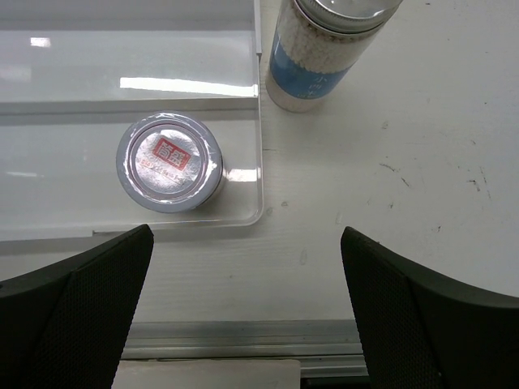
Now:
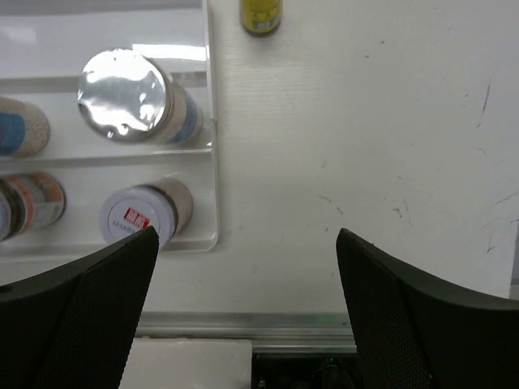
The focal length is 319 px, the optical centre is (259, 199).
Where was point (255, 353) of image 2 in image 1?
[304, 379]
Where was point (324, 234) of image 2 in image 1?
[389, 212]
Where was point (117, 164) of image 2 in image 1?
[131, 121]
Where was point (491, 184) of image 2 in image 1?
out of view
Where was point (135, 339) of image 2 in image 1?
[138, 361]
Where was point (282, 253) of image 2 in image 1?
[338, 237]
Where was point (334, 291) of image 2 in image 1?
hidden
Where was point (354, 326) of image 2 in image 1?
on the gripper
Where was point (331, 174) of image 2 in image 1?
[394, 138]
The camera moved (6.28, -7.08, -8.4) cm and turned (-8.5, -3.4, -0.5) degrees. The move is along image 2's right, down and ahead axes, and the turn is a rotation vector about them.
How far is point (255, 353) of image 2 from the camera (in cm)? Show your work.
In image 1: (304, 379)
Lens distortion: small
With the camera's turn undone = (304, 379) rotated by (8.5, 3.4, 0.5) degrees = (318, 323)
Parallax in x = 318 - 255 = 63 px
Pixels from centre = 318 - 259 = 59 px
Depth = (focal length × move right - pixels from centre × move ahead) / parallax = (319 × 6.28 - 59 × (-8.4)) / 63 = (2003.32 - (-495.6)) / 63 = 2498.92 / 63 = 39.7 cm
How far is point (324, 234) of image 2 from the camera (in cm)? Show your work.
In image 1: (389, 212)
Lens distortion: small
With the camera's turn undone = (389, 212) rotated by (8.5, 3.4, 0.5) degrees = (412, 165)
Parallax in x = 412 - 324 = 88 px
Pixels from centre = 412 - 259 = 153 px
Depth = (focal length × move right - pixels from centre × move ahead) / parallax = (319 × 6.28 - 153 × (-8.4)) / 88 = (2003.32 - (-1285.2)) / 88 = 3288.52 / 88 = 37.4 cm
